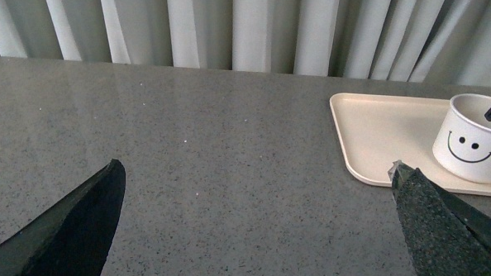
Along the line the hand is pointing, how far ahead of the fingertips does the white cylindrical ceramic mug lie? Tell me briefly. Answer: Roughly 26cm.
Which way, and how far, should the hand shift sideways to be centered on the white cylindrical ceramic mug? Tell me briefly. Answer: About 29cm to the right, I think.
